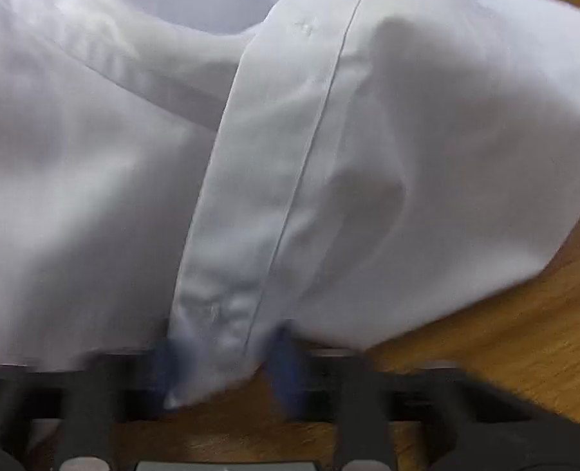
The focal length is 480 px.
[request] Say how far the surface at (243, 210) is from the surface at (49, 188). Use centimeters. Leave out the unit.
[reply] 4.8
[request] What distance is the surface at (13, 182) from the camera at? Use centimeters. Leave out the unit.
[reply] 10.4
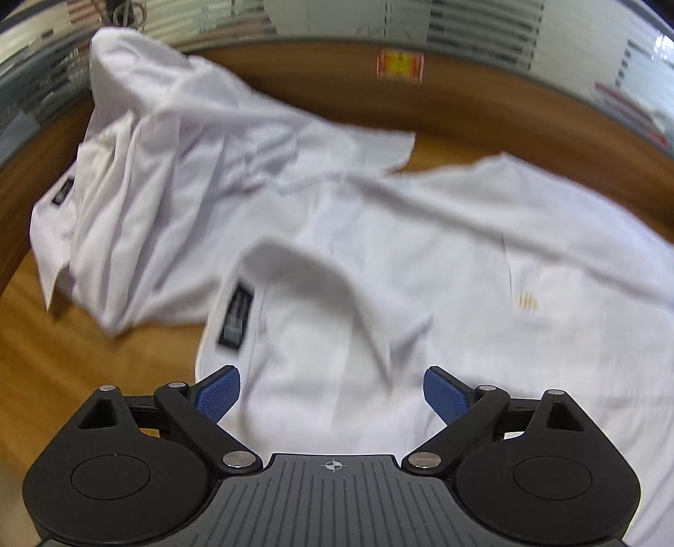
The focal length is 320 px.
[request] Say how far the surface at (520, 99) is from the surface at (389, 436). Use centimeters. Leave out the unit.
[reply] 39.1
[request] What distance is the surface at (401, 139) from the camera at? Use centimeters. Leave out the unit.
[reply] 35.4
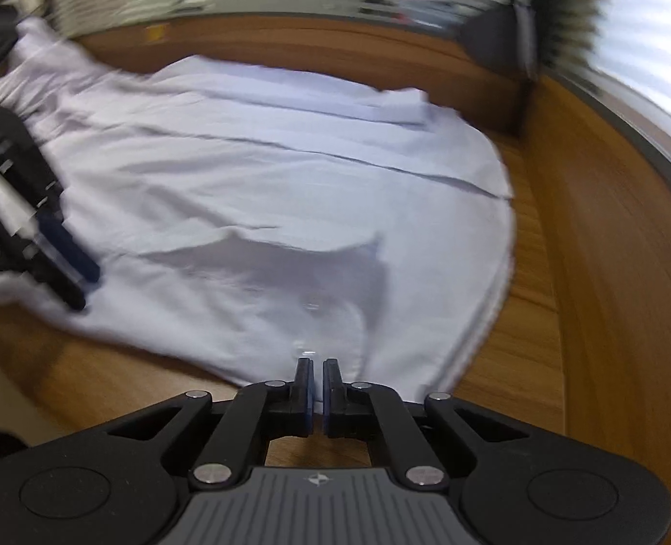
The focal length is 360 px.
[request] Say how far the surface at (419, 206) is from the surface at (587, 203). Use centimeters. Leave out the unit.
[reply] 14.6
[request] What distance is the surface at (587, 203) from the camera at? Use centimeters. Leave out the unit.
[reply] 23.7
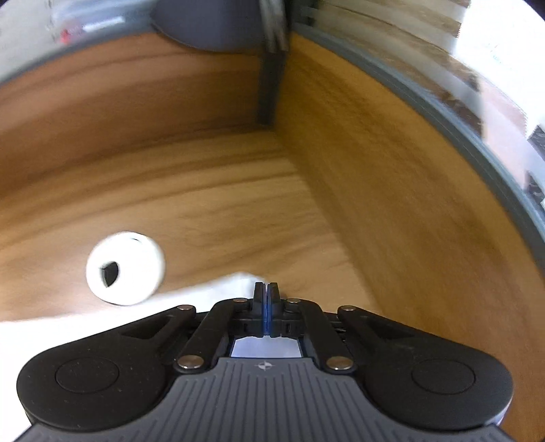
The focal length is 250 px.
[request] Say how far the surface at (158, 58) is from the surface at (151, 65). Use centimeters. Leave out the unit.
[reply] 0.9
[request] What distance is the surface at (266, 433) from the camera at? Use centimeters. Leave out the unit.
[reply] 3.5
